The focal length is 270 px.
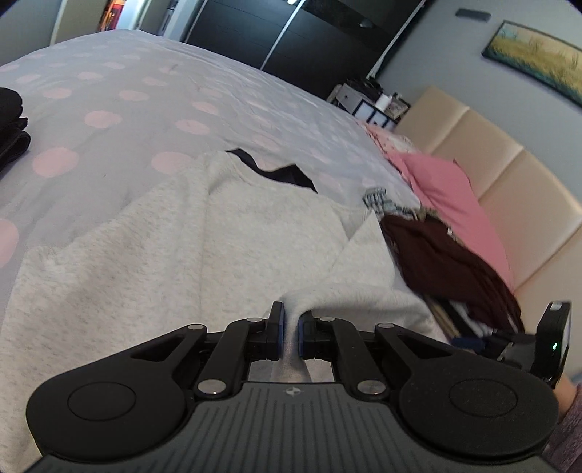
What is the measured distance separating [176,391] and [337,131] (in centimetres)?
106.7

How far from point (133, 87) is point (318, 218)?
513 mm

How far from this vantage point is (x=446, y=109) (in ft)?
4.167

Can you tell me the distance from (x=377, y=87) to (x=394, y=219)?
1.928 metres

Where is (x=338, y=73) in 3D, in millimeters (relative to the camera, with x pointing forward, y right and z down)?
(2002, 390, -1475)

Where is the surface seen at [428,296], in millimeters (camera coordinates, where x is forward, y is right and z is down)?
(459, 253, 98)

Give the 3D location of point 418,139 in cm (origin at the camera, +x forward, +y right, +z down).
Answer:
(145.4, 76.5, -63.8)

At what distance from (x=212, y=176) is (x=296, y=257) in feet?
0.498

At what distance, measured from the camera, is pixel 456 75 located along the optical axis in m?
1.305

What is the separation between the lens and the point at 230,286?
0.904 feet

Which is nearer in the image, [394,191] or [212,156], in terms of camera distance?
[212,156]

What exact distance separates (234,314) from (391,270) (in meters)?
0.248

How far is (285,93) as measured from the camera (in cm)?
105.8

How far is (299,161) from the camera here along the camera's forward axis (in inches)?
23.17

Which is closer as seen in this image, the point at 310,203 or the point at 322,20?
the point at 310,203

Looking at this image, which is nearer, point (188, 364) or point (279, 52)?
point (188, 364)

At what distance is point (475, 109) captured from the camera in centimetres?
117.5

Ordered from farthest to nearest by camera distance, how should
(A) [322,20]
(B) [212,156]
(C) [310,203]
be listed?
(A) [322,20], (C) [310,203], (B) [212,156]

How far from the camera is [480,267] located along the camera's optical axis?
0.464 meters

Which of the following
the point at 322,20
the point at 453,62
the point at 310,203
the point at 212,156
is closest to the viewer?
the point at 212,156

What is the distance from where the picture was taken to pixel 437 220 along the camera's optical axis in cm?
59.5

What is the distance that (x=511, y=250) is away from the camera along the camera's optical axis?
2.752ft

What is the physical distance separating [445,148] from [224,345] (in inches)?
61.21
